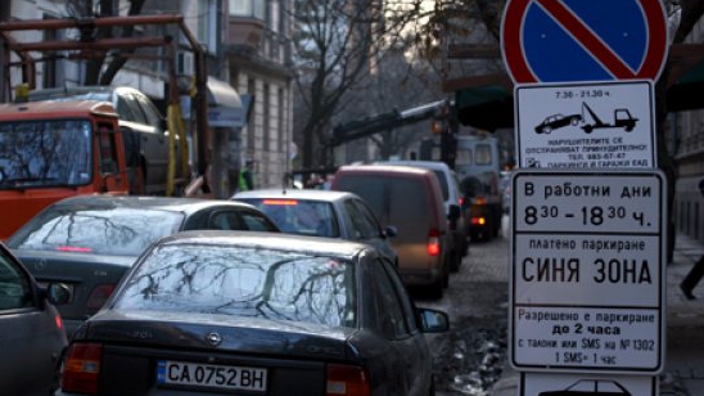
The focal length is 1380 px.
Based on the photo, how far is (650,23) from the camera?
19.0 feet

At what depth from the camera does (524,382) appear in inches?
217

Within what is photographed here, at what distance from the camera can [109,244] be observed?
34.1 feet

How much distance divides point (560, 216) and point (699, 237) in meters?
28.5

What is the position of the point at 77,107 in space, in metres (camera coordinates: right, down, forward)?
(-3.05, -1.01, 15.34)

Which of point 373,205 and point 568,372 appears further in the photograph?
point 373,205

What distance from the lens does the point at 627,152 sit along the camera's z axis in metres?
5.62

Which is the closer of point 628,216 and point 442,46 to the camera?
point 628,216

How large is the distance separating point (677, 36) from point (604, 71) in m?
5.89

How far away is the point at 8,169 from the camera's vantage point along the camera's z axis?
1510 centimetres

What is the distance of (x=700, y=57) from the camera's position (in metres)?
10.1

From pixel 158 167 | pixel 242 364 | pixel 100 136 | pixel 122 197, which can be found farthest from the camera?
pixel 158 167

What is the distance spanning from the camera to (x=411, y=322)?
8.75 metres

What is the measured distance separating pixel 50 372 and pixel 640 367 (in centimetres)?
466

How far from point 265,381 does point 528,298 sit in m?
1.63

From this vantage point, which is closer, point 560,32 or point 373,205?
point 560,32

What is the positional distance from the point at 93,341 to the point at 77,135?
8727 mm

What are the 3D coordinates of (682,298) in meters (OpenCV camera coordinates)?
(4.32, 1.32, 18.15)

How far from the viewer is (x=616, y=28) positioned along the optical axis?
584 centimetres

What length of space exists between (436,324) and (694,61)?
3002 mm

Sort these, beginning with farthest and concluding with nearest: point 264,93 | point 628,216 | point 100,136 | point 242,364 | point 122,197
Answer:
point 264,93, point 100,136, point 122,197, point 242,364, point 628,216

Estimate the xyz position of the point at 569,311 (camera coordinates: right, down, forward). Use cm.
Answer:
(85, 44, 542)

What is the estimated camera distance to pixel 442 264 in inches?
816
